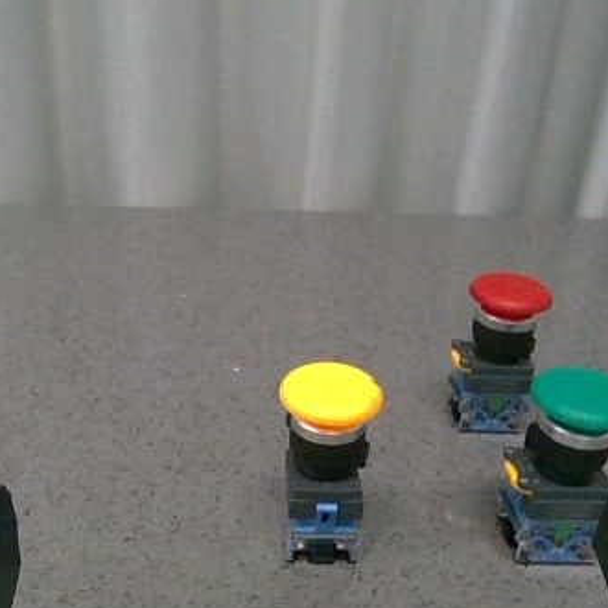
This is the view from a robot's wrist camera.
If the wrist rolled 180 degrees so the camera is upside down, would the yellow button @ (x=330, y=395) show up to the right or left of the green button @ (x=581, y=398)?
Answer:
Right.
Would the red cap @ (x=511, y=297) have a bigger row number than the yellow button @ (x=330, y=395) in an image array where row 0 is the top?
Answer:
No.
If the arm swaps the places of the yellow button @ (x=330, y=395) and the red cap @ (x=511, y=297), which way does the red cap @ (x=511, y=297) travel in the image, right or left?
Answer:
Left.
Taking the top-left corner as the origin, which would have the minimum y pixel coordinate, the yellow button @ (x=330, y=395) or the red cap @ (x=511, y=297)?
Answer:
The red cap.
